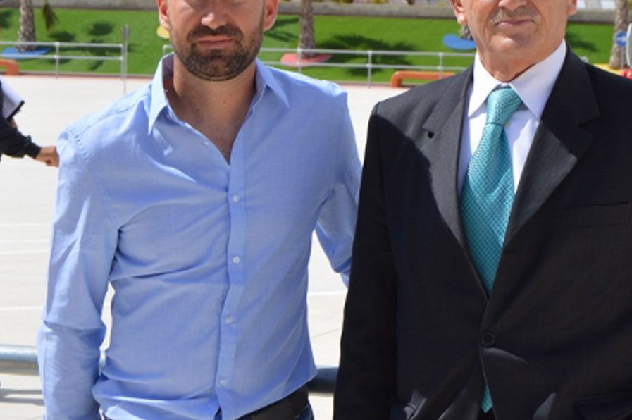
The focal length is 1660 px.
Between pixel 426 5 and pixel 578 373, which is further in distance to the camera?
pixel 426 5

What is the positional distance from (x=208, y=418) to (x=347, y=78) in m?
47.2

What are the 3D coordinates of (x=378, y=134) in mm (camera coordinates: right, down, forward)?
(106, -128, 2836)

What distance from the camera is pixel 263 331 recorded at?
9.77 feet

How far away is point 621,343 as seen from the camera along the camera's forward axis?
8.53ft

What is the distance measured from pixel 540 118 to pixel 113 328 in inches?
34.2

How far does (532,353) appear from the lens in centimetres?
259

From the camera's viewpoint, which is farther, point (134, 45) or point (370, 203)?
point (134, 45)

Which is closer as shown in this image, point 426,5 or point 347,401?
point 347,401

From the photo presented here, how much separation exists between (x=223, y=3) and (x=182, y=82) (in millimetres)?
173

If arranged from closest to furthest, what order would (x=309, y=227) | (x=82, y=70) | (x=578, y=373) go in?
1. (x=578, y=373)
2. (x=309, y=227)
3. (x=82, y=70)

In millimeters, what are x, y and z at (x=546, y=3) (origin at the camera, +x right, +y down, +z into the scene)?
(380, -342, 2726)

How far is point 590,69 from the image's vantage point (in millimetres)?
2816

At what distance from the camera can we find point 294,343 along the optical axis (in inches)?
120

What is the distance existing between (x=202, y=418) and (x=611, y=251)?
0.80 metres

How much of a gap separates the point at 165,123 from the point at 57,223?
0.88 ft

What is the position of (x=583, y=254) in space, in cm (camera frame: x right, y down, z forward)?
(42, 7, 258)

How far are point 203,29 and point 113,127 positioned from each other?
23 centimetres

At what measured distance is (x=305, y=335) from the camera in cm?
311

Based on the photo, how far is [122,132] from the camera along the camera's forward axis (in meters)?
2.95

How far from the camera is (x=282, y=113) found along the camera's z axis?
301cm

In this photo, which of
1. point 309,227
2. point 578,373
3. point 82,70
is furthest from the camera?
point 82,70

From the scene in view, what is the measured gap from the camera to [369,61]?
45.2 metres
